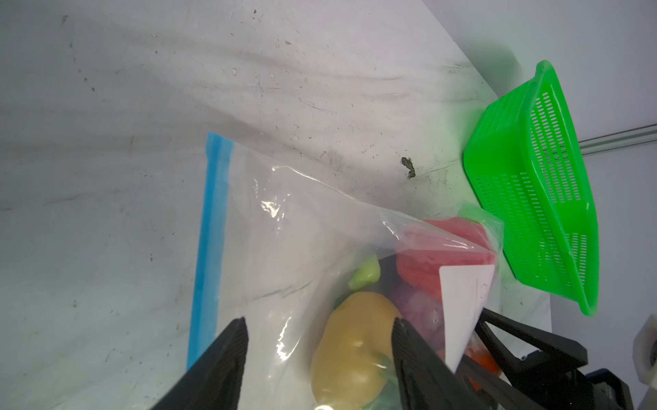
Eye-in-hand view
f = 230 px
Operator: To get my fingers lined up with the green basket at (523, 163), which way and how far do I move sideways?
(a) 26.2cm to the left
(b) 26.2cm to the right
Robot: (b)
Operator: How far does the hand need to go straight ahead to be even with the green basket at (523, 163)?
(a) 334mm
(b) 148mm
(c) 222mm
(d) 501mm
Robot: (c)
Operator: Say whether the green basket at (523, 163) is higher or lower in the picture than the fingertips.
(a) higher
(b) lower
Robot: (a)
